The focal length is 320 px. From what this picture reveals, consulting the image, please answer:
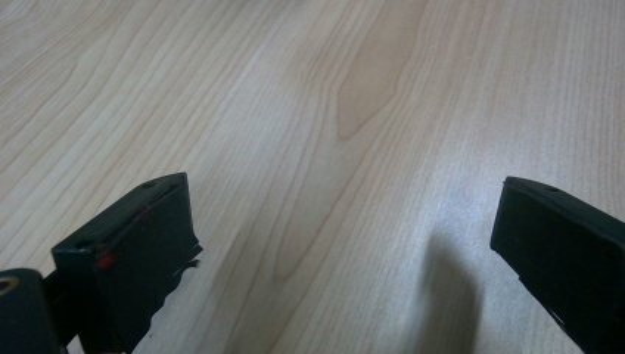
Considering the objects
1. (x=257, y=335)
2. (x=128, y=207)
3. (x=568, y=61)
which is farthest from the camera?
(x=568, y=61)

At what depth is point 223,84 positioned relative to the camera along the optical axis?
0.142 m

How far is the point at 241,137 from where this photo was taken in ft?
0.427

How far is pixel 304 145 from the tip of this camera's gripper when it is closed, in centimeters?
2.8

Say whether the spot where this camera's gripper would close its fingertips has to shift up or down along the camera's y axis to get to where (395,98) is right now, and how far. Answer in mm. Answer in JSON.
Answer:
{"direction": "up", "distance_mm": 41}

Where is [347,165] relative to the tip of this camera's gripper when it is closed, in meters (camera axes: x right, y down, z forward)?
(0.004, -0.012, 0.010)

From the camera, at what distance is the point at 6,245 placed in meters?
0.113

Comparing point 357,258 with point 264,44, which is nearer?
point 357,258

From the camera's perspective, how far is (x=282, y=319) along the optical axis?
0.331 feet

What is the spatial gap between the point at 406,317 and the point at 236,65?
0.407ft

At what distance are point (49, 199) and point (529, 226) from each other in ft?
0.520

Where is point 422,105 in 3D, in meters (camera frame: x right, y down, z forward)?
(0.046, -0.030, 0.135)

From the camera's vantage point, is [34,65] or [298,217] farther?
[34,65]

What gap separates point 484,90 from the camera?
0.137 m

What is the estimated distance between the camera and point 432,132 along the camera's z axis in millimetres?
129

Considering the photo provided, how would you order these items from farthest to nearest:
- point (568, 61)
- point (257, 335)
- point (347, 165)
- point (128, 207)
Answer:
point (568, 61)
point (347, 165)
point (257, 335)
point (128, 207)

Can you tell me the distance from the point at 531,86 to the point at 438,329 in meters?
0.111

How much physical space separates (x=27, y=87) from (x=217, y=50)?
0.087 meters

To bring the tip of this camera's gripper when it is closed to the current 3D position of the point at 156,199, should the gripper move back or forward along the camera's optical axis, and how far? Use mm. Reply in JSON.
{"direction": "back", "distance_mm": 44}

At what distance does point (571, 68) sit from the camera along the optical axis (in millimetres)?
142

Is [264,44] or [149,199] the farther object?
[264,44]

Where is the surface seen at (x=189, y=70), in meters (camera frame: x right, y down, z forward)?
(-0.057, -0.049, 0.147)

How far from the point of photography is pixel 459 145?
0.414 ft

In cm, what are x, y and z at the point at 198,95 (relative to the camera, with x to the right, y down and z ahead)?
(-5.0, -3.6, 14.0)

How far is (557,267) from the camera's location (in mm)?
70

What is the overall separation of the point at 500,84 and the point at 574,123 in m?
0.032

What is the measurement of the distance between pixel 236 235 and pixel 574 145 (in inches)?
5.29
